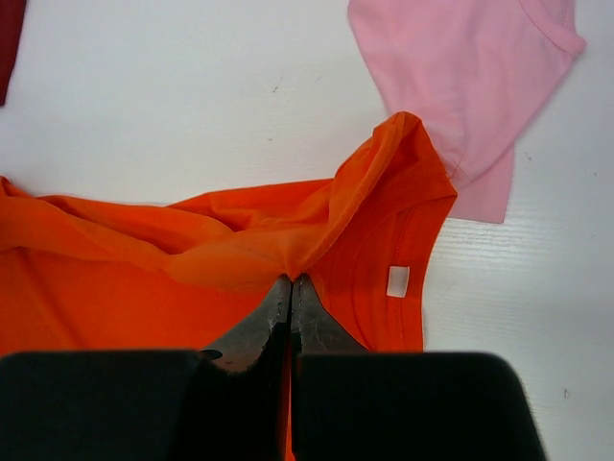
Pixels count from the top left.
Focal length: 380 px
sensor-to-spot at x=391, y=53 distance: 338 millimeters
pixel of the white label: x=398, y=280
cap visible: No
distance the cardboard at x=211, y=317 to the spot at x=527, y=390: Not in the image
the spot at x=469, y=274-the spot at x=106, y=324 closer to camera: The spot at x=469, y=274
